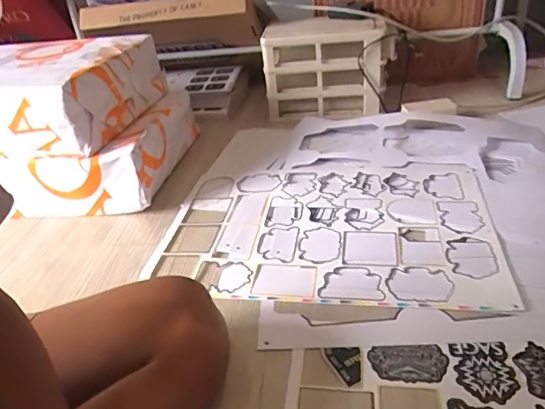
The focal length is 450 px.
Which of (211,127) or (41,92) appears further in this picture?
(211,127)

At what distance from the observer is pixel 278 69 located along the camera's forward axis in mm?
961

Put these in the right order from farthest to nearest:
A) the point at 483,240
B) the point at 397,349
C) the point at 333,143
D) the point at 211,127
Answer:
the point at 211,127 > the point at 333,143 > the point at 483,240 > the point at 397,349

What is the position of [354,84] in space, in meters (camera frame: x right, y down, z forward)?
(0.177, -0.260, 0.980)

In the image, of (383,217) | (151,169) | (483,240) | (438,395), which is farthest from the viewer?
(151,169)

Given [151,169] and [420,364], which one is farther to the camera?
[151,169]

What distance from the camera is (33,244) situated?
2.383 ft

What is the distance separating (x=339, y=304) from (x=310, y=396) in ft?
0.423

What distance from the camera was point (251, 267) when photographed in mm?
619

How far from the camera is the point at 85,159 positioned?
72.9 centimetres

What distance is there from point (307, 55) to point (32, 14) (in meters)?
0.695

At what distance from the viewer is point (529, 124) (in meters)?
0.866

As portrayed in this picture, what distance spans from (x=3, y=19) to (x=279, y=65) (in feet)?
2.371

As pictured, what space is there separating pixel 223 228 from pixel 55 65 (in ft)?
1.406

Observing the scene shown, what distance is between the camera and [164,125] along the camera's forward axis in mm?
840

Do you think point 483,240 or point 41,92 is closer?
point 483,240

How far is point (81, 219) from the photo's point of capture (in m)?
0.766

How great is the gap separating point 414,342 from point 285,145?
53.2 centimetres

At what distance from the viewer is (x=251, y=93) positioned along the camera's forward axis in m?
1.355

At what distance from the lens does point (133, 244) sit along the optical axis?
70.3 cm

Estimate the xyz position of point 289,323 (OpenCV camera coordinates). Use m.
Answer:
(0.020, 0.141, 0.531)

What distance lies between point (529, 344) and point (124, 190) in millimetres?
605

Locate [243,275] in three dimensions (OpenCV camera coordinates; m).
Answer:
(-0.040, 0.097, 0.608)
